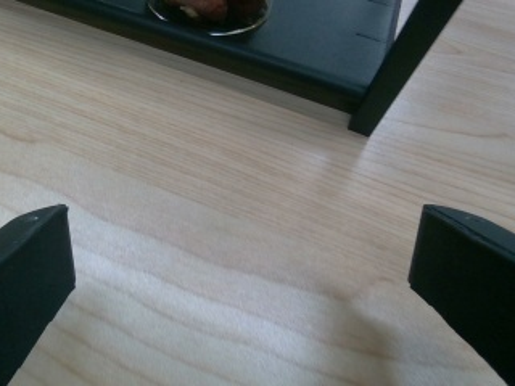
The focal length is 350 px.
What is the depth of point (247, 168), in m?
0.136
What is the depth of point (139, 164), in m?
0.132
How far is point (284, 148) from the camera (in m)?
0.143
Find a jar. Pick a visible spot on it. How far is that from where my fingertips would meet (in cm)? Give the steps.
Where the fingertips would meet: at (239, 213), depth ~ 11.2 cm
Jar: at (222, 18), depth ~ 16.4 cm
Forward = object depth - fingertip depth = 16.4 - 11.2 = 5.2 cm
Right of the fingertips ~ -0.4 cm
Down from the fingertips ~ -8.8 cm
Total distance = sqrt(forward**2 + right**2 + down**2) = sqrt(5.2**2 + (-0.4)**2 + (-8.8)**2) = 10.2 cm
